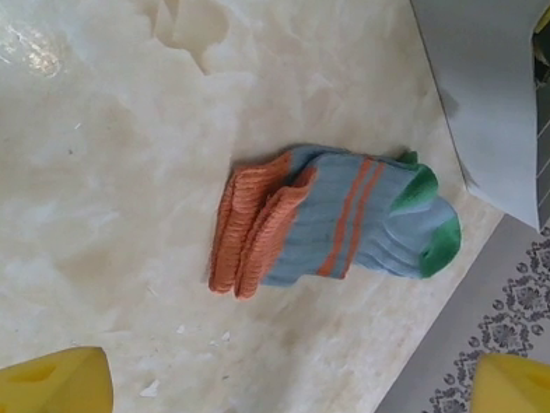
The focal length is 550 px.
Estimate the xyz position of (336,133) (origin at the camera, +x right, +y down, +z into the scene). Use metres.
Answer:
(0.038, -0.045, 0.338)

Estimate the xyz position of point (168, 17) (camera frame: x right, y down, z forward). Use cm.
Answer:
(-4.2, -7.4, 21.4)

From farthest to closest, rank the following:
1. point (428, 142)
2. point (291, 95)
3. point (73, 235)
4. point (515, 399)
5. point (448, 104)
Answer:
point (428, 142), point (448, 104), point (291, 95), point (73, 235), point (515, 399)

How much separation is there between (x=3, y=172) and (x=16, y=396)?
0.143 metres

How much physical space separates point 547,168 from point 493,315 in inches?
12.81

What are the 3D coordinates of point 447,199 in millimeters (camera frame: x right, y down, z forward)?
(166, -7, 528)

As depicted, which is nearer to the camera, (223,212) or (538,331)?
(223,212)

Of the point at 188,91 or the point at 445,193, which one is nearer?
the point at 188,91

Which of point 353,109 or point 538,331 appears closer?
point 353,109

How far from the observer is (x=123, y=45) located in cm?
20.6

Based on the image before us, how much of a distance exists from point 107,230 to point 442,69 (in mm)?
245

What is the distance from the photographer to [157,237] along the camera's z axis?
0.892 feet

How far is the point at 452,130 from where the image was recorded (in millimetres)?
448

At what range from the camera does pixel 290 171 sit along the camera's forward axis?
0.307m

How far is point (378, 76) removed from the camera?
1.118 feet

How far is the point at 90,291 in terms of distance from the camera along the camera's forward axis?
259 millimetres

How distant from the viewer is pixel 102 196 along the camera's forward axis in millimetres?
235

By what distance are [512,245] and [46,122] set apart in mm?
689

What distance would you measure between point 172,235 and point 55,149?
8.5 centimetres

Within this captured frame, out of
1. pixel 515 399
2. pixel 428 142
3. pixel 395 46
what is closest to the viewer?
pixel 515 399

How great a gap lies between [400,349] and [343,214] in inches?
13.61

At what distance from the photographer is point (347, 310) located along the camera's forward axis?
0.487 metres

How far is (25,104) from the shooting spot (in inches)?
7.53
